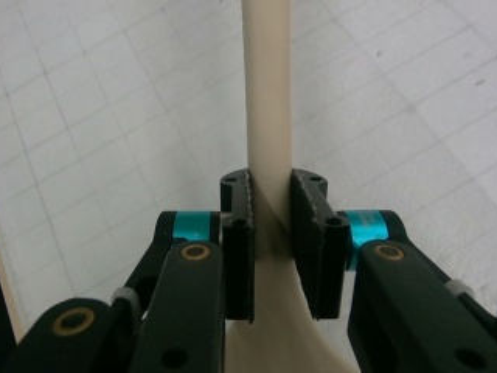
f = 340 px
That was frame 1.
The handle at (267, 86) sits 8.6 cm from the camera.
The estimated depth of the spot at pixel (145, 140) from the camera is 15.9 cm.
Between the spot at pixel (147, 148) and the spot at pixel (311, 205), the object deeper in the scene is the spot at pixel (147, 148).
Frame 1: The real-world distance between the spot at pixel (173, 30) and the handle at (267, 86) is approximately 11.6 cm.
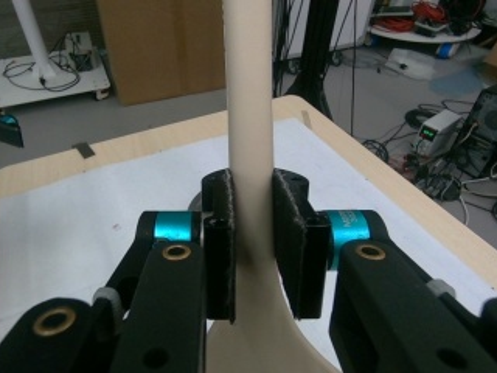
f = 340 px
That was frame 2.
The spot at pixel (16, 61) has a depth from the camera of 206.3 cm.
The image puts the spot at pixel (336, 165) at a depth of 54.5 cm.
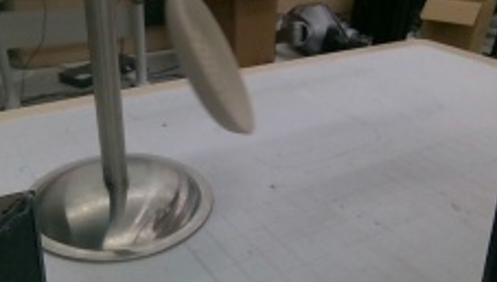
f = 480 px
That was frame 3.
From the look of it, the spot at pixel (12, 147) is 44.3 cm from the camera.
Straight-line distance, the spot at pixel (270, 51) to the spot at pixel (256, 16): 21.5 cm.
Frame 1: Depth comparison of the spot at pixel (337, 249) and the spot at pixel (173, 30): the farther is the spot at pixel (173, 30).
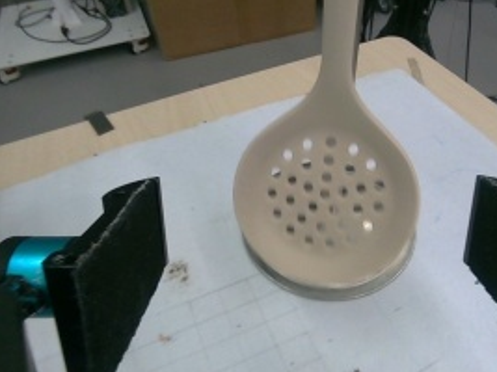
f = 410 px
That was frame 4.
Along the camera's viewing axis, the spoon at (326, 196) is 23.4 cm out.
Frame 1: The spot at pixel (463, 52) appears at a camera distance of 15.6 cm.
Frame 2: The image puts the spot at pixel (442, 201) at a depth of 145.2 cm.
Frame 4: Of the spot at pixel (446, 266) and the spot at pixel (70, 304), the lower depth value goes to the spot at pixel (70, 304).
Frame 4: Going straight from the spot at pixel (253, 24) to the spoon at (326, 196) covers 177.8 cm.
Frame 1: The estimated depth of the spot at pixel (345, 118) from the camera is 15.2 cm.
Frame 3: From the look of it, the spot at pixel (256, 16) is 243.0 cm from the camera.
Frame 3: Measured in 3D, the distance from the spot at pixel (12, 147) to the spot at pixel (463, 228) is 40.1 cm.
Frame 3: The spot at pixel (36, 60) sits 254.5 cm from the camera.
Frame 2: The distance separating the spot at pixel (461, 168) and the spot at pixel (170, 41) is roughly 154.6 cm.
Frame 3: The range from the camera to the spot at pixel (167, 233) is 33.4 cm.
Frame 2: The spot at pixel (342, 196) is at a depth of 49.3 cm.
